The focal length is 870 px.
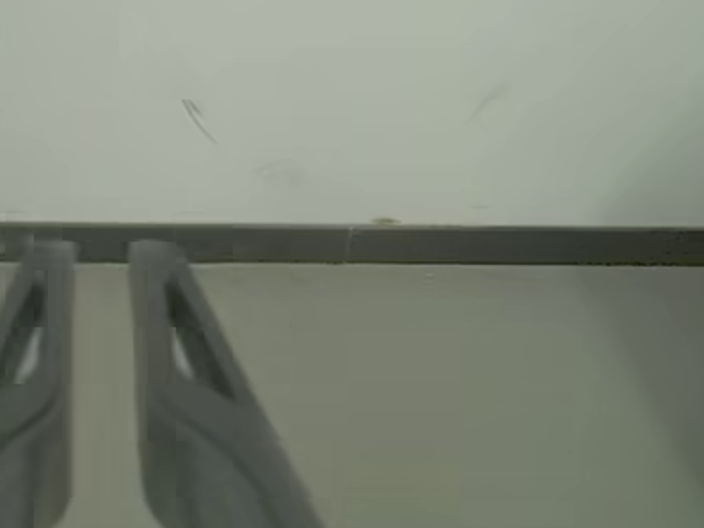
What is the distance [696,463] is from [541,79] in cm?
35.2

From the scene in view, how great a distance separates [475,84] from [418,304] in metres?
0.22

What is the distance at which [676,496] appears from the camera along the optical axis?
0.78 meters

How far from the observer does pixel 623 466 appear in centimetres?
79.2

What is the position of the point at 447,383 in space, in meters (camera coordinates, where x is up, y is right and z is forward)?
(-0.107, 0.081, 0.831)

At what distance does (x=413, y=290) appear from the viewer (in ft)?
3.02

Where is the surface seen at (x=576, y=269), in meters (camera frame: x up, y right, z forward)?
(-0.004, 0.226, 0.986)

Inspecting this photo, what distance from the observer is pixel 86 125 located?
2.592 ft

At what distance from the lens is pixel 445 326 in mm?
890

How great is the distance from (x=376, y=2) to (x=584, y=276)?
15.05 inches

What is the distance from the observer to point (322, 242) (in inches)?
36.23

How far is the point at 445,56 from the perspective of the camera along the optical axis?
81.1cm

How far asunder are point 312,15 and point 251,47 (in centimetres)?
6.0

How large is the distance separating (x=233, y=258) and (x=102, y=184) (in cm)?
16.2

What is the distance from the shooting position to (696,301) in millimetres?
974

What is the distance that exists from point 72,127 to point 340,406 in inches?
14.08

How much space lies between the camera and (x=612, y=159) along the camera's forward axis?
0.92 meters

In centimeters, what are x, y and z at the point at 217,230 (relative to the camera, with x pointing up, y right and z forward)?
(3.4, -13.6, 88.7)
